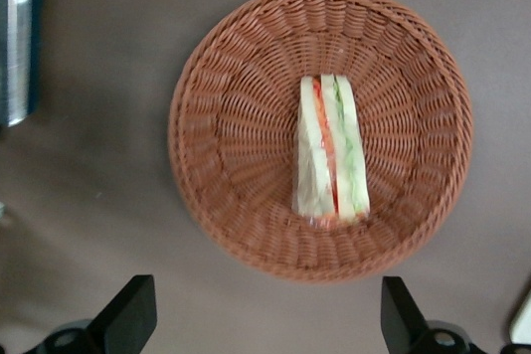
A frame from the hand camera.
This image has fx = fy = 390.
Operator: How far would the fingers have to move in a straight line to touch the sandwich? Report lengths in cm. Format: JSON
Robot: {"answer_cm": 18.9}
Operator: tool tip to the basket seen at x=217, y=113, distance please
Report lengths in cm. Format: JSON
Robot: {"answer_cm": 27.9}
